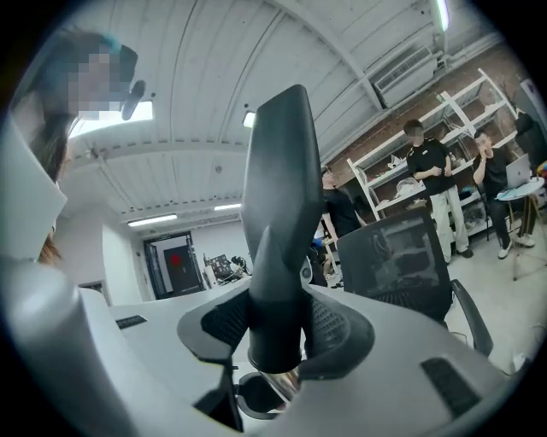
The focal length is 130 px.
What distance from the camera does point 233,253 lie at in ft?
17.995

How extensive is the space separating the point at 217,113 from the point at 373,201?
10.683 feet

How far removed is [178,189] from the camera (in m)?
2.692

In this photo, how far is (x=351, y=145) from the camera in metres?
2.622

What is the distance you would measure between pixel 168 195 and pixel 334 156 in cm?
438.6

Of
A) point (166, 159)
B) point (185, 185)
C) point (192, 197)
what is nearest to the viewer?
point (166, 159)

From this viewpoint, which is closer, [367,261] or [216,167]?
[367,261]

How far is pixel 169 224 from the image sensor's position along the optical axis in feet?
13.522

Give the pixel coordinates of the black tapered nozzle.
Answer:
[282,205]

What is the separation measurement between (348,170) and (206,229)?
5640 mm

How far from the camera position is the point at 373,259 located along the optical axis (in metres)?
0.544

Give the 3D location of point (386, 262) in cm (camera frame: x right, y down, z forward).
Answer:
(52.8, 19.6, 49.2)

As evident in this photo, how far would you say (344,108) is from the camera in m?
1.959

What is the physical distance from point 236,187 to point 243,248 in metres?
3.066

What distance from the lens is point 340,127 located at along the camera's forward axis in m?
2.502

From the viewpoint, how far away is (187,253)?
16.199 feet

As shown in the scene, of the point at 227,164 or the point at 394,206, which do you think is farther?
the point at 227,164

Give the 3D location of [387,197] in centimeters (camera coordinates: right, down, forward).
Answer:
(230.9, -49.6, 217.8)
